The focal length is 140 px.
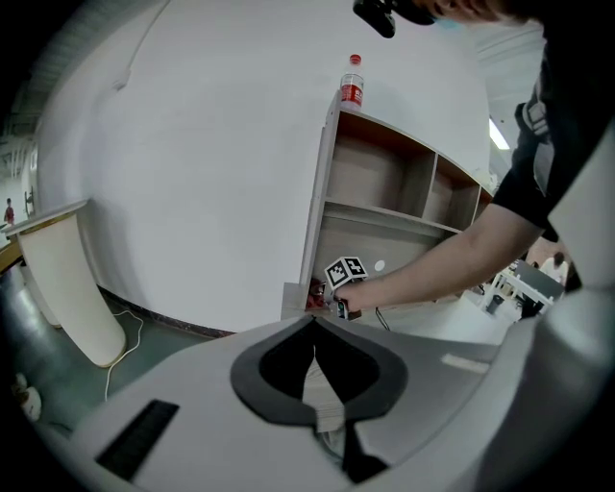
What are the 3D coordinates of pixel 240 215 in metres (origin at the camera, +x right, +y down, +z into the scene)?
(-0.226, -0.100, 0.446)

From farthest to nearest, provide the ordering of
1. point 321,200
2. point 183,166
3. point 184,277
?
point 184,277 → point 183,166 → point 321,200

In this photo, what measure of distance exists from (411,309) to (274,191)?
2.250 feet

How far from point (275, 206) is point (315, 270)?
0.916ft

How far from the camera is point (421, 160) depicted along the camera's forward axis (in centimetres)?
35.4

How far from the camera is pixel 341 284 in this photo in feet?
1.16

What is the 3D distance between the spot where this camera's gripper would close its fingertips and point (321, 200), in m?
0.27

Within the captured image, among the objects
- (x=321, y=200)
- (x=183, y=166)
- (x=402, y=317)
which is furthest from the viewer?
(x=402, y=317)

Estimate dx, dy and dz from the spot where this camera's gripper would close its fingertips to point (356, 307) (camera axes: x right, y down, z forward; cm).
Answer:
(11.3, 10.5, 23.2)

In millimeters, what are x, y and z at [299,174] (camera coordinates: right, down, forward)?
(-31, -220, 417)

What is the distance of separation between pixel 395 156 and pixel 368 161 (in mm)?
113

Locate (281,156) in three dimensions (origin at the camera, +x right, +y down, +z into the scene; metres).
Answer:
(-0.085, -0.272, 0.393)

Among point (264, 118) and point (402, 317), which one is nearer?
point (264, 118)

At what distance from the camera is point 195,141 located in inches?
13.33

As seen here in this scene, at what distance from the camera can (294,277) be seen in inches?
21.59

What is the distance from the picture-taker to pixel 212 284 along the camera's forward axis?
0.53 m

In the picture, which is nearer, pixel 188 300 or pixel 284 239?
pixel 284 239

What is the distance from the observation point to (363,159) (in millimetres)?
415

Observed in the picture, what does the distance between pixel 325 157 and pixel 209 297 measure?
2.297 ft

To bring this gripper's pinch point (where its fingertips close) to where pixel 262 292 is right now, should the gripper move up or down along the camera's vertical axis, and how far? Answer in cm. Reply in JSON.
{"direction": "down", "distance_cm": 13.8}

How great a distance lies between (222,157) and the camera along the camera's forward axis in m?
0.37

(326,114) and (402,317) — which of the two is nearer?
(326,114)

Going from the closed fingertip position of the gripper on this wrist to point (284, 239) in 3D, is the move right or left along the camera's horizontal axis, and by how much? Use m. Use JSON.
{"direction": "left", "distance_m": 0.092}

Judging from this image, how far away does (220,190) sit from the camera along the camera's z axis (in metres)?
0.41

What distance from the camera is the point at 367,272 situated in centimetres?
57.8

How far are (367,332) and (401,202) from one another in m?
0.52

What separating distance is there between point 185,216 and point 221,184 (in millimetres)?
188
